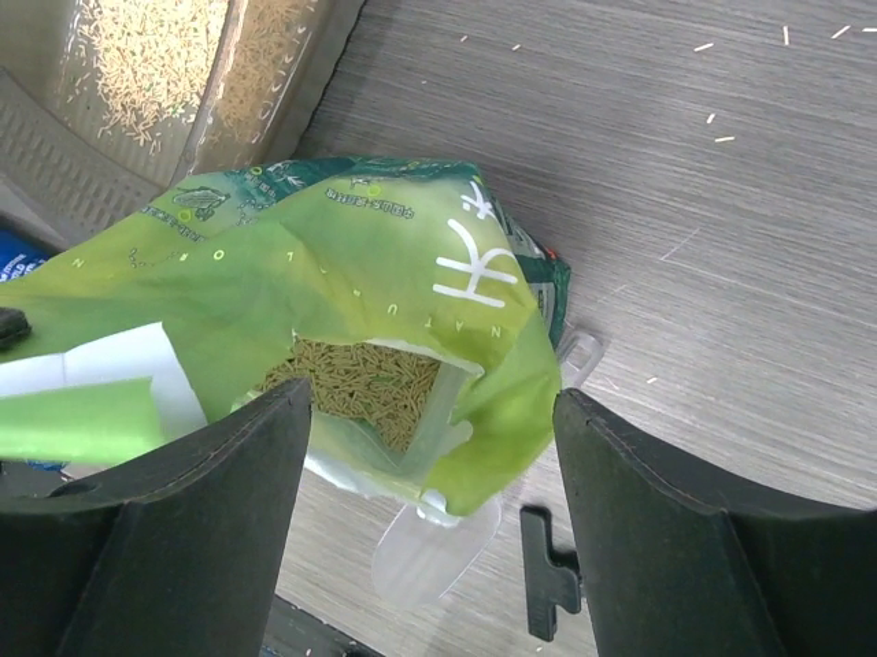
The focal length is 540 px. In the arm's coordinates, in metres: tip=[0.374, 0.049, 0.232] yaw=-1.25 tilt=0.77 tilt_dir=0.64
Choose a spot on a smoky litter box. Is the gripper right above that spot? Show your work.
Smoky litter box: pixel (129, 96)
Where the gripper would land: (461, 367)
Error right in the picture ~ -0.314 m
Error up in the picture ~ 0.155 m
Picture right, in the arm's axes = (cos(yaw), sin(yaw)) = (cos(-1.25), sin(-1.25)) = (0.315, -0.949)
Picture up, in the arm's axes = (-sin(yaw), cos(yaw)) = (0.949, 0.315)
Move = error right * picture right + error up * picture up = -0.314 * (0.315, -0.949) + 0.155 * (0.949, 0.315) = (0.048, 0.347) m
Goal = tip + move = (0.374, 0.049) + (0.048, 0.347) = (0.422, 0.396) m
Length of the move = sqrt(0.048**2 + 0.347**2) = 0.350 m
Lined up (within 0.02 m)? 0.350 >= 0.02, so no
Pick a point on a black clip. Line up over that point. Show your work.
Black clip: pixel (552, 575)
Where the gripper would land: (461, 367)
Error right in the picture ~ 0.021 m
Error up in the picture ~ -0.185 m
Picture right, in the arm's axes = (cos(yaw), sin(yaw)) = (cos(-1.25), sin(-1.25)) = (0.315, -0.949)
Picture up, in the arm's axes = (-sin(yaw), cos(yaw)) = (0.949, 0.315)
Move = error right * picture right + error up * picture up = 0.021 * (0.315, -0.949) + (-0.185) * (0.949, 0.315) = (-0.169, -0.078) m
Goal = tip + move = (0.374, 0.049) + (-0.169, -0.078) = (0.205, -0.029) m
Length of the move = sqrt((-0.169)**2 + (-0.078)**2) = 0.186 m
Lined up already (within 0.02 m)? 0.186 >= 0.02, so no
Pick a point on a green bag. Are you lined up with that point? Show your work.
Green bag: pixel (388, 252)
Where the gripper would land: (461, 367)
Error right in the picture ~ -0.030 m
Error up in the picture ~ 0.039 m
Picture right, in the arm's axes = (cos(yaw), sin(yaw)) = (cos(-1.25), sin(-1.25)) = (0.315, -0.949)
Picture up, in the arm's axes = (-sin(yaw), cos(yaw)) = (0.949, 0.315)
Move = error right * picture right + error up * picture up = -0.030 * (0.315, -0.949) + 0.039 * (0.949, 0.315) = (0.028, 0.041) m
Goal = tip + move = (0.374, 0.049) + (0.028, 0.041) = (0.402, 0.090) m
Length of the move = sqrt(0.028**2 + 0.041**2) = 0.050 m
Lined up (within 0.02 m)? 0.050 >= 0.02, so no
